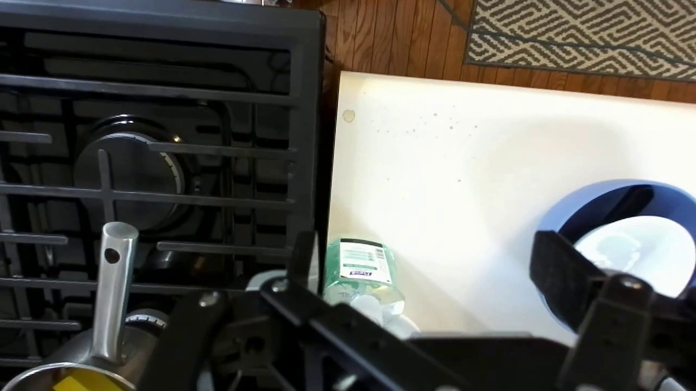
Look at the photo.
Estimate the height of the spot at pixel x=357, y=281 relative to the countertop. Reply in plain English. It's 3.9 in up.
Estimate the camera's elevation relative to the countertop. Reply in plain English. It's 16.1 in up.
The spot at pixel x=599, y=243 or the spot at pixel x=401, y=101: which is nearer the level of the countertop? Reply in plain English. It's the spot at pixel x=401, y=101.
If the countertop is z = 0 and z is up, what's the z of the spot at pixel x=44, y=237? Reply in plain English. It's 0.7 in up.
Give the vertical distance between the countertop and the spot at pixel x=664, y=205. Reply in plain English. Its height is 2.3 in.
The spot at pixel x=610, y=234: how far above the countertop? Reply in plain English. It's 2.1 in up.
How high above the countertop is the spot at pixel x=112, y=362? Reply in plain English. It's 4.3 in up.
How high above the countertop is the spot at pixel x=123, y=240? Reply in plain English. Its height is 5.5 in.
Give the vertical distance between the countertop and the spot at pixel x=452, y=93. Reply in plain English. Its height is 0.0 in.
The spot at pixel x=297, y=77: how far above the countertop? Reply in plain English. Its height is 1.3 in.
